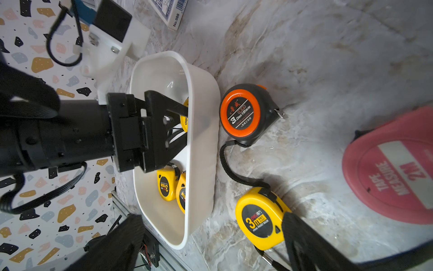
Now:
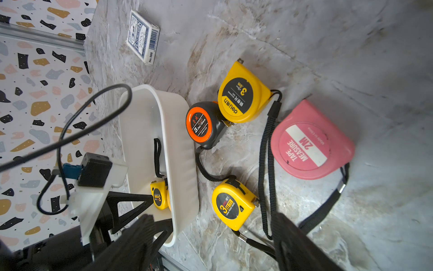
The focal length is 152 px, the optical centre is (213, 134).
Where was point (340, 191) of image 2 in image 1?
out of view
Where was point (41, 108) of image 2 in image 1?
[43, 65]
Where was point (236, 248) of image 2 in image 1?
[253, 263]
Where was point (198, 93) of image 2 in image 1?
[235, 74]
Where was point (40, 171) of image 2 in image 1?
hidden
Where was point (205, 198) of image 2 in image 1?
[221, 200]
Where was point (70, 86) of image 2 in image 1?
[77, 45]
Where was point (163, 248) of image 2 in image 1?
[162, 237]
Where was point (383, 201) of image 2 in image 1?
out of view
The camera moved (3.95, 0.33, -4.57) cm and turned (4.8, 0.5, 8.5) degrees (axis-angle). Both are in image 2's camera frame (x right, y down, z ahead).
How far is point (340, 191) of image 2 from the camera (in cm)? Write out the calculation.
In image 1: out of view, so can't triangulate
Depth ≈ 13.6 cm
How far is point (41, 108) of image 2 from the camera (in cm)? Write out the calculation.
In image 1: (43, 65)
Lens distortion: small, but non-square pixels can throw off triangulation
Depth ≈ 57.0 cm
